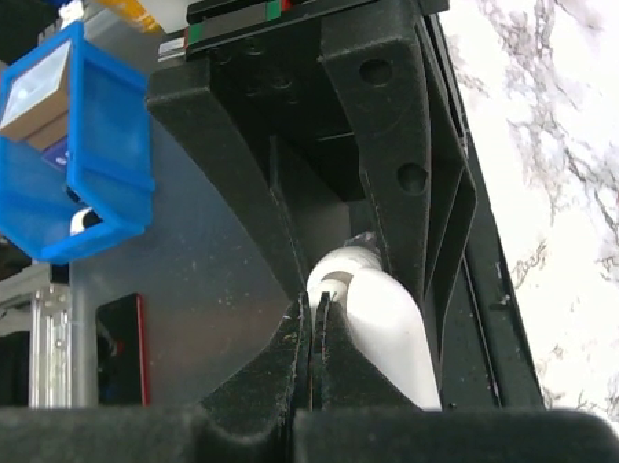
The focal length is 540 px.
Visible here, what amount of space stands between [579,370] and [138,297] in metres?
0.473

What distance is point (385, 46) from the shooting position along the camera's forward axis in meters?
0.118

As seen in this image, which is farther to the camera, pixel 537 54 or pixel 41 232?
pixel 41 232

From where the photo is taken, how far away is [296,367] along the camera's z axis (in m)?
0.094

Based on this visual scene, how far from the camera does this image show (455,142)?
0.554ft

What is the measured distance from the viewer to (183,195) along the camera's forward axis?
2.076 feet

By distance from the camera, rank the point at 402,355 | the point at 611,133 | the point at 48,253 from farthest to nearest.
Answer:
the point at 48,253
the point at 611,133
the point at 402,355

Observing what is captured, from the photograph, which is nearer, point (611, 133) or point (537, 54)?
point (611, 133)

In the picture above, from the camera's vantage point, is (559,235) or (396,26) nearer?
(396,26)

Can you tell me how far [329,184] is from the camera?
203mm

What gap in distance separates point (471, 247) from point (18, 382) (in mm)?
841

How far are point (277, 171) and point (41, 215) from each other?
610 millimetres

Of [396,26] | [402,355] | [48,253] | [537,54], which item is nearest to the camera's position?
[396,26]

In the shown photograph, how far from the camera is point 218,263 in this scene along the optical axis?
1.902ft

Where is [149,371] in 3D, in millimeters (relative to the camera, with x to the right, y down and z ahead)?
(-176, 155, 603)

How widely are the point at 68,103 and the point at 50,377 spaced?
344 millimetres

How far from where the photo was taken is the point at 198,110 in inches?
5.60

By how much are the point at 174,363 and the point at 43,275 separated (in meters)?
0.254

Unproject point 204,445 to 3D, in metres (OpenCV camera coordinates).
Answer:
(-0.008, 0.017, 0.042)

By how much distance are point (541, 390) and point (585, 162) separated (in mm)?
173

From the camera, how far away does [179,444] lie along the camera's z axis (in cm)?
3.8

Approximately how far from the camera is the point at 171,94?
0.140 metres

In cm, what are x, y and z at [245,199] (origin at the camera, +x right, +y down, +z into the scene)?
(-1.9, -0.9, 16.4)
